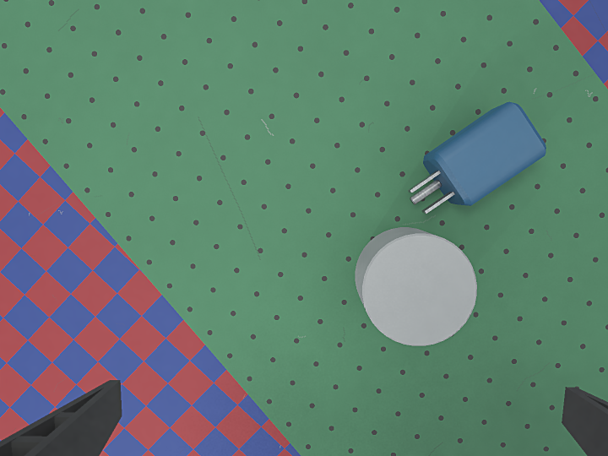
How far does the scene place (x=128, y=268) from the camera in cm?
26.0

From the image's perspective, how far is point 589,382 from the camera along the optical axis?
0.26 m

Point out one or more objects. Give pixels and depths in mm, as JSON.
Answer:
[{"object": "cylinder", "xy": [415, 285], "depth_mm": 218}, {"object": "charger", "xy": [480, 157], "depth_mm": 219}]

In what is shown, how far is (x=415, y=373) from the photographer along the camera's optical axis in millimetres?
262

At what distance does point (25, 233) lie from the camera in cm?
25.9

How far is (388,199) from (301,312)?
0.08 meters

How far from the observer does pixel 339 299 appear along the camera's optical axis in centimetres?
25.9

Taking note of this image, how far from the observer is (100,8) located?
0.813 ft

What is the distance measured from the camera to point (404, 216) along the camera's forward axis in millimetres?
254

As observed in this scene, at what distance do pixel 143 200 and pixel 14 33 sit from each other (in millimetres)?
113

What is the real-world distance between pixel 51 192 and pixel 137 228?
0.170ft

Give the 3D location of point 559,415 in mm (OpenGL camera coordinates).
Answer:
(145, -107, -262)

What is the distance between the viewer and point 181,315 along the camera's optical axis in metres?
0.26

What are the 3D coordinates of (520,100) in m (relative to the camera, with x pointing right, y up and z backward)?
(0.117, 0.069, -0.248)

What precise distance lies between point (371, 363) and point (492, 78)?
170 millimetres
